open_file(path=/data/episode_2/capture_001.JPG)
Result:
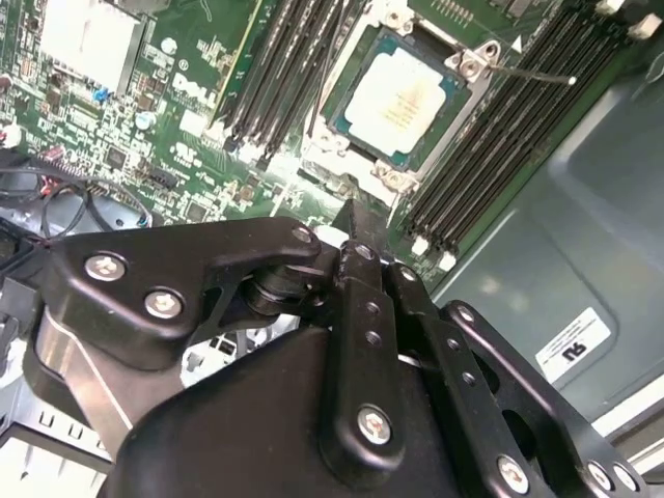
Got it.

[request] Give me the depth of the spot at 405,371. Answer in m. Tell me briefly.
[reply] Roughly 0.09 m.
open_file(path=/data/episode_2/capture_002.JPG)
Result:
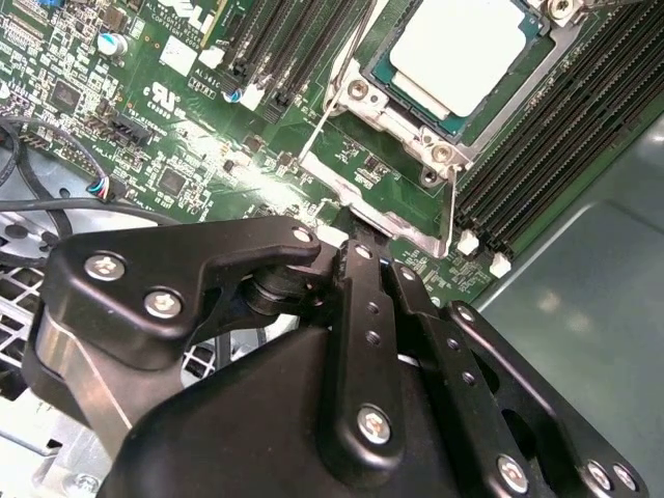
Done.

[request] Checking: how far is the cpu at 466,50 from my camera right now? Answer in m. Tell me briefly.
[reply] 0.17 m from the camera.
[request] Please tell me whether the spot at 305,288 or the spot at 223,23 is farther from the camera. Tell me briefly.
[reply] The spot at 223,23 lies farther out.
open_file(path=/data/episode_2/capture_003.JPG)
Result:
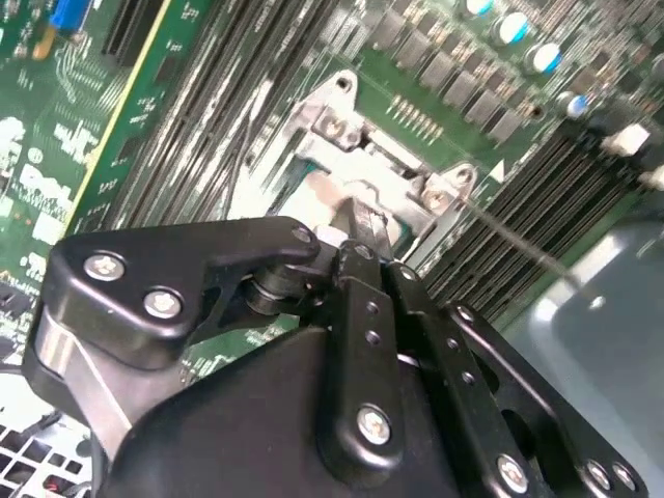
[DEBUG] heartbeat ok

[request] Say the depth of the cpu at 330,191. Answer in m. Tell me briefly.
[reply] About 0.15 m from the camera.
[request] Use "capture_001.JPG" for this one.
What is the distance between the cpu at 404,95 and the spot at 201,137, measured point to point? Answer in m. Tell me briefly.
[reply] I get 0.12 m.
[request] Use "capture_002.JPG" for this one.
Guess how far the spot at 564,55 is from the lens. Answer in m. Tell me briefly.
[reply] 0.17 m, roughly.
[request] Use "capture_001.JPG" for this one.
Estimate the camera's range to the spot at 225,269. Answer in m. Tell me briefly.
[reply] Approximately 0.09 m.
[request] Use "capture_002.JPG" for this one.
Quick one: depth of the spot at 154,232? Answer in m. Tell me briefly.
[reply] That's 0.09 m.
